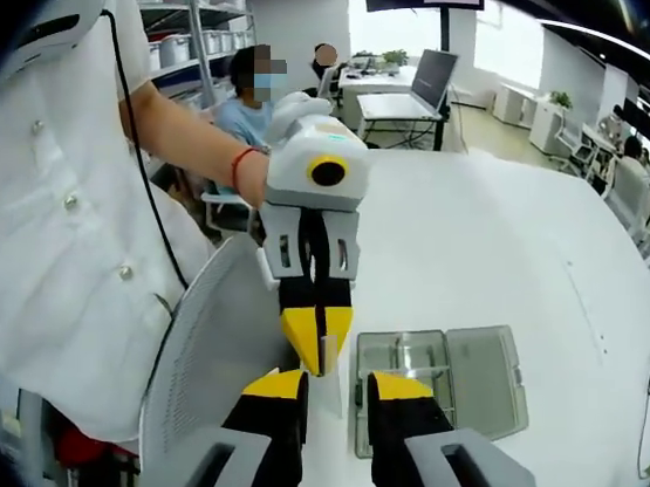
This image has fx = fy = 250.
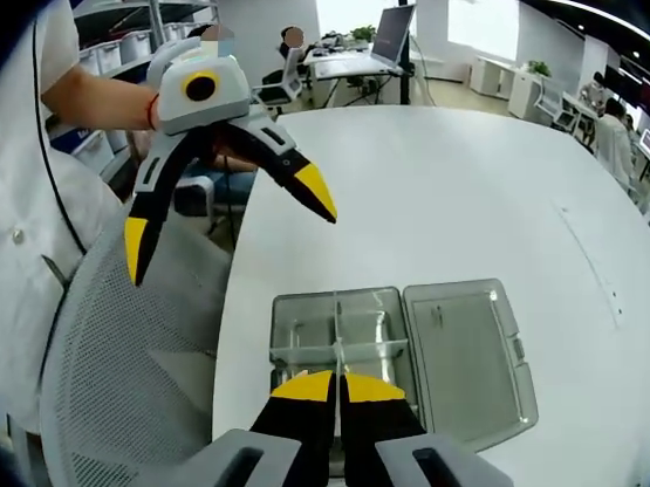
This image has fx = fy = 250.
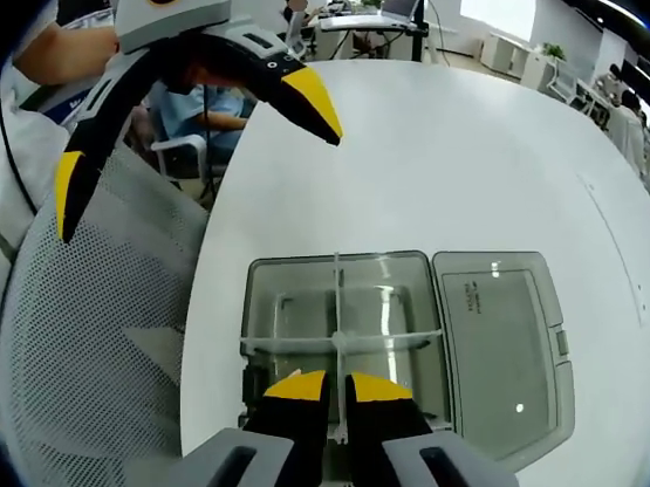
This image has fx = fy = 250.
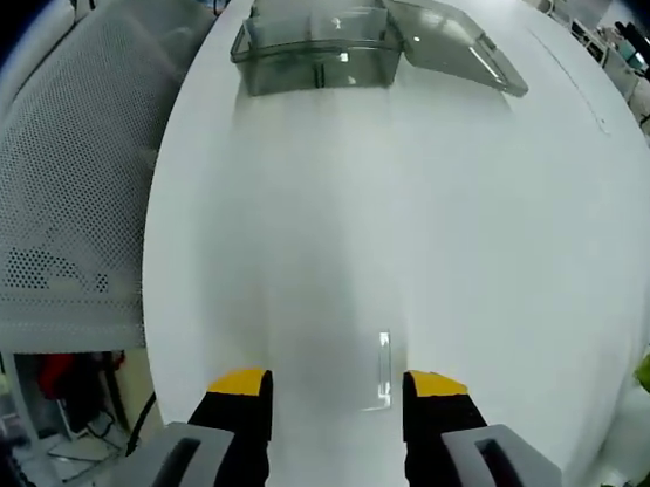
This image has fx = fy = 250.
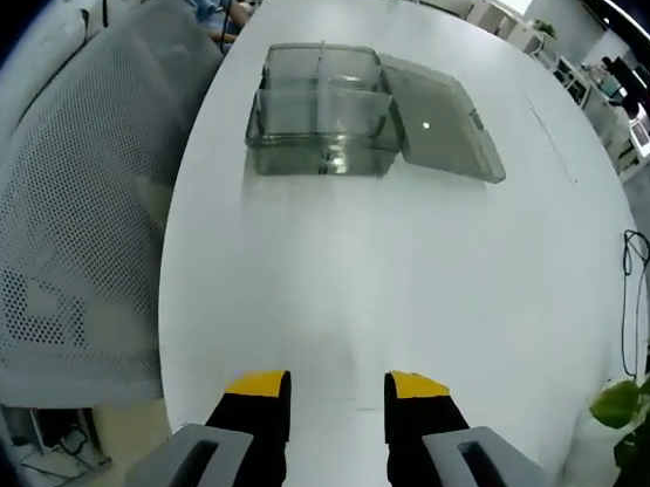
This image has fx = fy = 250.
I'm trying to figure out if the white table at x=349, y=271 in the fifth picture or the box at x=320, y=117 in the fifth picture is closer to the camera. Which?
the white table
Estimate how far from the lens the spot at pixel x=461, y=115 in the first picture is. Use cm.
325.6 cm
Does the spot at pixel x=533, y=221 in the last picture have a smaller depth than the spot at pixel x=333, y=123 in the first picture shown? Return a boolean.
false
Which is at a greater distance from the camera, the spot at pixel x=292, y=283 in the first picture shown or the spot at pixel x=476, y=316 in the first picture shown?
the spot at pixel x=476, y=316 in the first picture shown
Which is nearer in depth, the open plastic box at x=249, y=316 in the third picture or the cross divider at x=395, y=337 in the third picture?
the cross divider
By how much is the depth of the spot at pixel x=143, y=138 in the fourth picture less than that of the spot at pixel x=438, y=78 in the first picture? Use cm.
48.6 cm
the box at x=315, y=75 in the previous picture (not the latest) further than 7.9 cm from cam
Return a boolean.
true
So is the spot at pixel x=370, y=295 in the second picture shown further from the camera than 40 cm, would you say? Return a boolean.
false
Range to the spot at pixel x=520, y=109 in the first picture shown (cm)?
284.4 cm
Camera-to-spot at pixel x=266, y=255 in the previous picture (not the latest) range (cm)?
13.4 cm
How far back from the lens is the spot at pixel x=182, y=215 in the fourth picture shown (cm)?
14.3 cm
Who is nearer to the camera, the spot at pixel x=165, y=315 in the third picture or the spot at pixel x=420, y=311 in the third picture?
the spot at pixel x=420, y=311 in the third picture
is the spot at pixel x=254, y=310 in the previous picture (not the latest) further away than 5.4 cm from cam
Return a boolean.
true
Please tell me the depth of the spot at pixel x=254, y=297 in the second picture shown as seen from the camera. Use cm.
27.5 cm
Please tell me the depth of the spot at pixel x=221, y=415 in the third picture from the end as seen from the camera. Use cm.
14.0 cm
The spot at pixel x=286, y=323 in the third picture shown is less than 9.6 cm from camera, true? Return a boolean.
false
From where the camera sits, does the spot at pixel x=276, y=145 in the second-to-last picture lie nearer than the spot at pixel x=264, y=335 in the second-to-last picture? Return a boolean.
false
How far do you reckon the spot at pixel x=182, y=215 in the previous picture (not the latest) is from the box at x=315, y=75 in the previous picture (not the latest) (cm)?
12.9 cm
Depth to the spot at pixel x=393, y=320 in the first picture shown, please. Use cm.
34.5 cm
